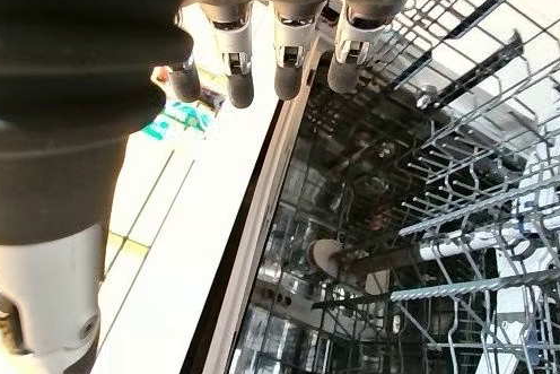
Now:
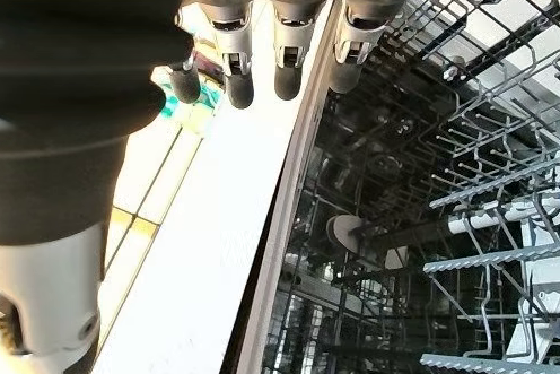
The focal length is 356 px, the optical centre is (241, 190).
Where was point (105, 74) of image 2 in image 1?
on the gripper
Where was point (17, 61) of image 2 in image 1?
on the gripper
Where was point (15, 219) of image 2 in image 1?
on the gripper
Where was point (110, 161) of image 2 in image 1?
on the gripper
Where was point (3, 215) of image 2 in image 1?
on the gripper
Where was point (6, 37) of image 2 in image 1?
on the gripper
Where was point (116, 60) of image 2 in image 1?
on the gripper
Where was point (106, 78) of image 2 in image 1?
on the gripper
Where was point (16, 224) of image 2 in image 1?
on the gripper
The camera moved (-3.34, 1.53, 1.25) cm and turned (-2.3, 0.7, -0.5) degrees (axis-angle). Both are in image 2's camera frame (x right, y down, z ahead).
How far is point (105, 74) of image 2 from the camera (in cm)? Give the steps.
In image 1: it moves with the camera, so can't triangulate
Depth by eye ~ 5.1 cm
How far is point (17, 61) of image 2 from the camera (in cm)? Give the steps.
In image 1: it moves with the camera, so can't triangulate
Depth by eye ~ 4.2 cm
